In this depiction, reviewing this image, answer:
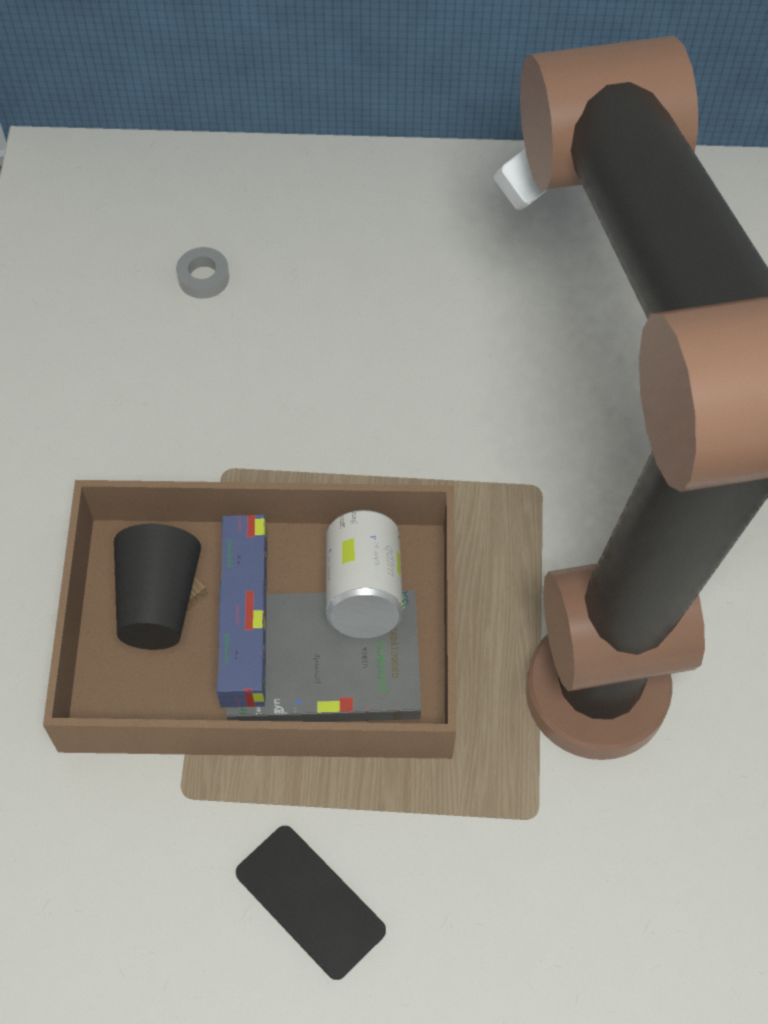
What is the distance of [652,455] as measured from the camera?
998 millimetres

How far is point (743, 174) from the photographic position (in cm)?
178.4

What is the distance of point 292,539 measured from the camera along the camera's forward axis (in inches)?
60.58

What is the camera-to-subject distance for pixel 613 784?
1420mm

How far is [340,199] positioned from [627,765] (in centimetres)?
75.5

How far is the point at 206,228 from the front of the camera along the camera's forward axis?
1740mm

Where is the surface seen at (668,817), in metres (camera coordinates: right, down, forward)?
(0.269, 0.289, 1.405)

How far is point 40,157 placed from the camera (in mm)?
1790

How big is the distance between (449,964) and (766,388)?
716mm

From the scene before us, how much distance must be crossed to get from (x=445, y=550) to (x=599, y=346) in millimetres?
335

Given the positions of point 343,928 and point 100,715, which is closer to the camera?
point 343,928

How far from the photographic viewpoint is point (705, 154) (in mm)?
1799

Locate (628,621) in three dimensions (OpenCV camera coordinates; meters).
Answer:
(0.196, 0.088, 1.190)

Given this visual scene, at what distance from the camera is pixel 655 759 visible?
56.38 inches

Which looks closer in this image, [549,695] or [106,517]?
[549,695]

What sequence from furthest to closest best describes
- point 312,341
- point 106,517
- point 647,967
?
1. point 312,341
2. point 106,517
3. point 647,967

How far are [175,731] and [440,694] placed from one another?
263 millimetres

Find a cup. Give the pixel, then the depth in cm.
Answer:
(153, 583), 140.0 cm
